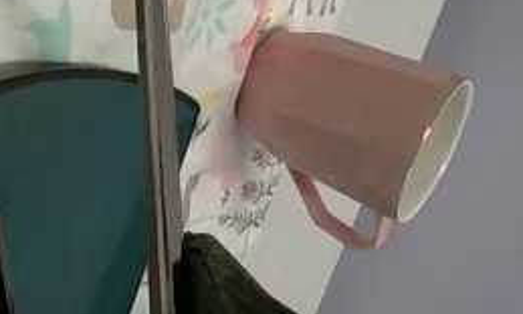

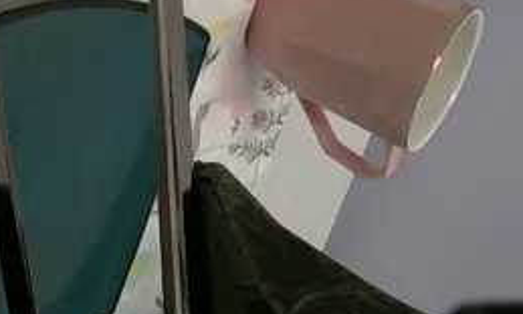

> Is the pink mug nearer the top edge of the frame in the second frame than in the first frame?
Yes.
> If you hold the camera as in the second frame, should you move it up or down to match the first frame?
Up.
